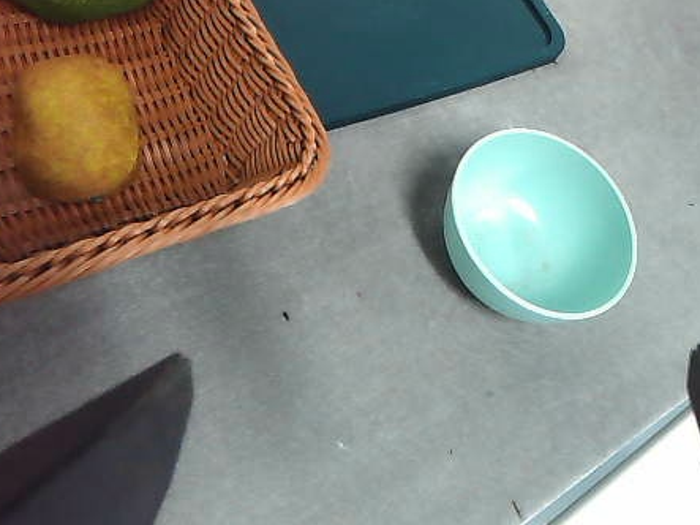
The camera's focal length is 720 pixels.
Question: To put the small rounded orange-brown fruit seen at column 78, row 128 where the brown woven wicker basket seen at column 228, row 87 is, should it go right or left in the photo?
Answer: right

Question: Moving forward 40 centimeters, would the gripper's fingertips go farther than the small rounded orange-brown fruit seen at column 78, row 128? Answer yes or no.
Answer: yes

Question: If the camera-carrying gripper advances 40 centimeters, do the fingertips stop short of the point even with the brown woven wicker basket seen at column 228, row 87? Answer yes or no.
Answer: no

